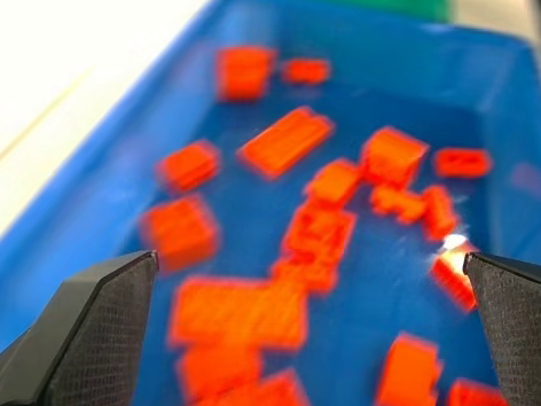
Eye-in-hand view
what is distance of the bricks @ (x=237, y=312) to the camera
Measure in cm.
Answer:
20.8 cm.
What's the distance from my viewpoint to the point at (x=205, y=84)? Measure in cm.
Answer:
31.9 cm.
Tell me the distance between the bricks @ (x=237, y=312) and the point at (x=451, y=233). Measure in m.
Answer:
0.135 m.
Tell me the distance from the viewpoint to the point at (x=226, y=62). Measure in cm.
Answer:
31.4 cm.
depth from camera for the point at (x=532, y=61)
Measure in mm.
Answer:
303 mm.
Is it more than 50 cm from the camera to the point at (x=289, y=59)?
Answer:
Nope.
